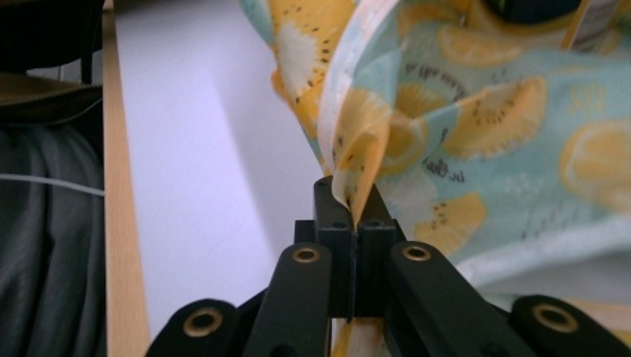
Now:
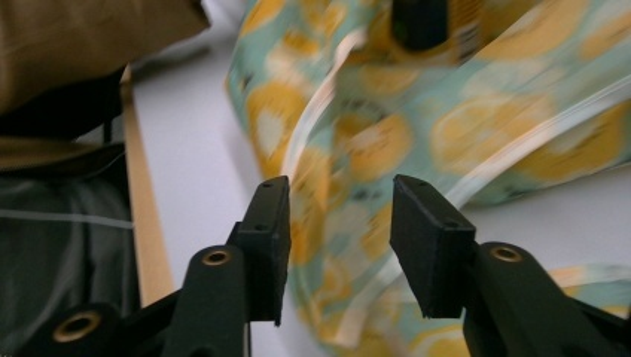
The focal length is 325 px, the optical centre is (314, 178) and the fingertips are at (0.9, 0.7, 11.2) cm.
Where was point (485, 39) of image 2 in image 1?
[615, 21]
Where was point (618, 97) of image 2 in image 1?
out of view
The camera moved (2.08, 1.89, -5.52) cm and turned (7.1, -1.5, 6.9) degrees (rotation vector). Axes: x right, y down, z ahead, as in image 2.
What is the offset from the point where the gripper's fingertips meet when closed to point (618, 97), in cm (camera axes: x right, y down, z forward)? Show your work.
Same point in image 1: out of view, so can't triangulate
Depth: about 13.3 cm
Right of the camera = (x - centre x) * depth / focal length = (618 - 314) * 13.3 / 325 = 12.4 cm
Down from the camera = (y - centre y) * depth / focal length = (97 - 178) * 13.3 / 325 = -3.3 cm
Offset = (right, down, depth) - fingertips = (12.4, -3.3, 13.3) - (0.9, 0.7, 11.2) = (11.5, -4.0, 2.1) cm
If I closed now, would that point be between the fingertips? no
